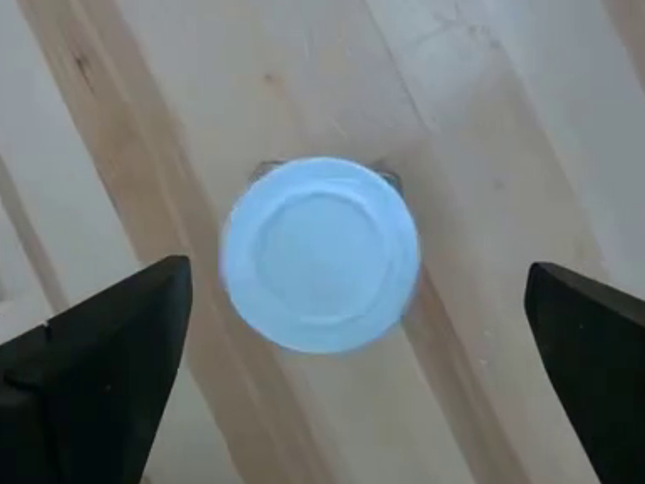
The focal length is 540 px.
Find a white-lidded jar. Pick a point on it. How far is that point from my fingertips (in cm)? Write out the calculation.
Where the fingertips would meet: pixel (365, 283), depth ≈ 10.9 cm
White-lidded jar: pixel (320, 255), depth ≈ 11.5 cm
Forward = object depth − fingertip depth = 11.5 − 10.9 = 0.6 cm
Right of the fingertips ≈ -0.9 cm
Down from the fingertips ≈ -0.5 cm
Distance = √(forward² + right² + down²) = √(0.6² + (-0.9)² + (-0.5)²) = 1.2 cm
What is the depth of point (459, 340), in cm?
22.7
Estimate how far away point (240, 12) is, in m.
0.23
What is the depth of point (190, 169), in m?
0.23
